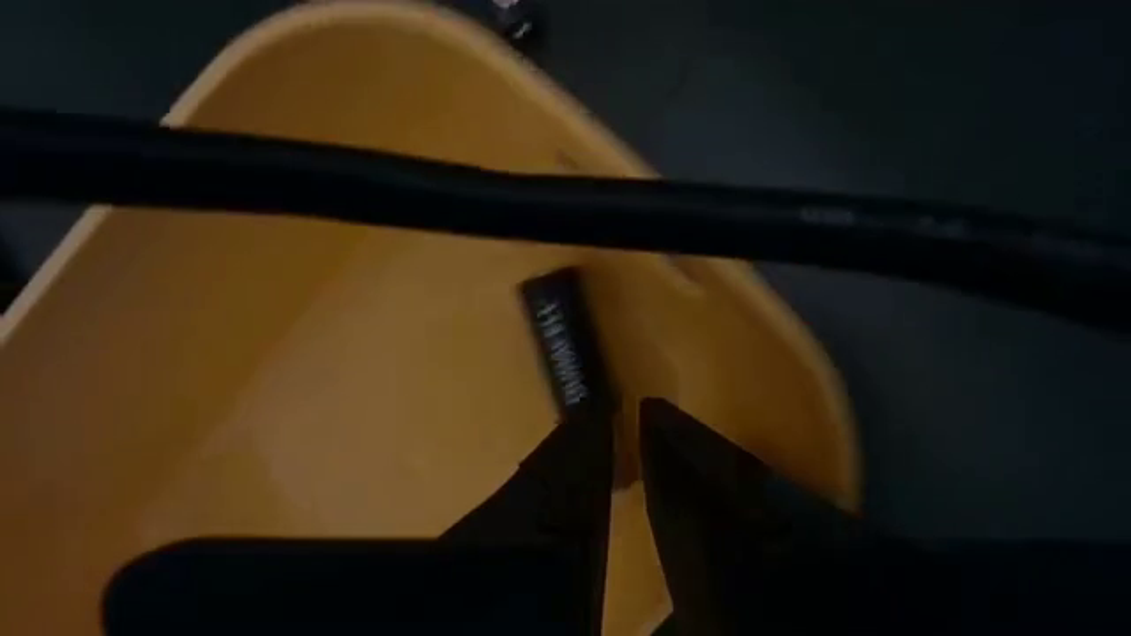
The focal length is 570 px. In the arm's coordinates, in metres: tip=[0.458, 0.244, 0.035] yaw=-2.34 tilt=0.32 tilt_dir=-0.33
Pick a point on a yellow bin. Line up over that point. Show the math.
Yellow bin: at (265, 354)
Going straight down, the gripper lands at: (628, 398)
Error right in the image ~ -0.078 m
Error up in the image ~ 0.012 m
Image right, in the arm's axes = (cos(yaw), sin(yaw)) = (cos(-2.34), sin(-2.34)) = (-0.696, -0.718)
Image up, in the arm's axes = (-sin(yaw), cos(yaw)) = (0.718, -0.696)
Move = error right * image right + error up * image up = -0.078 * (-0.696, -0.718) + 0.012 * (0.718, -0.696) = (0.063, 0.048) m
Goal = tip + move = (0.458, 0.244) + (0.063, 0.048) = (0.521, 0.292) m
Distance to move = sqrt(0.063**2 + 0.048**2) = 0.079 m
Lined up before moving (within 0.02 m)? 0.079 >= 0.02, so no
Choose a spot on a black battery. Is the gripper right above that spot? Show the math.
Black battery: at (566, 345)
Going straight down, the gripper lands at: (628, 398)
Error right in the image ~ -0.012 m
Error up in the image ~ 0.015 m
Image right, in the arm's axes = (cos(yaw), sin(yaw)) = (cos(-2.34), sin(-2.34)) = (-0.696, -0.718)
Image up, in the arm's axes = (-sin(yaw), cos(yaw)) = (0.718, -0.696)
Move = error right * image right + error up * image up = -0.012 * (-0.696, -0.718) + 0.015 * (0.718, -0.696) = (0.019, -0.002) m
Goal = tip + move = (0.458, 0.244) + (0.019, -0.002) = (0.477, 0.242) m
Distance to move = sqrt(0.019**2 + (-0.002)**2) = 0.019 m
Lined up (within 0.02 m)? 0.019 < 0.02, so yes
